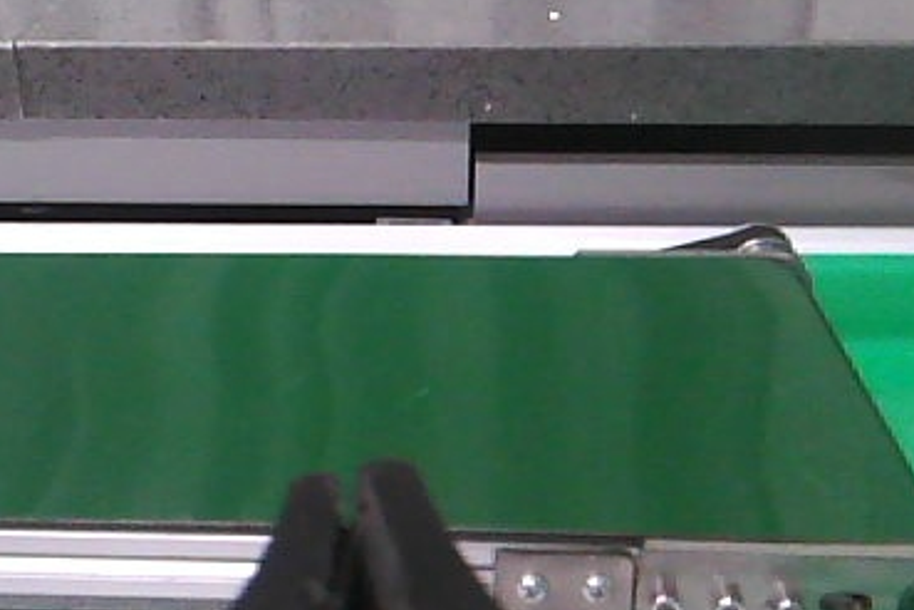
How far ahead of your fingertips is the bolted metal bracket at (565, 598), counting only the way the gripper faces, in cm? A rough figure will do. Approximately 15 cm.
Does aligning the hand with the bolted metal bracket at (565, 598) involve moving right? yes
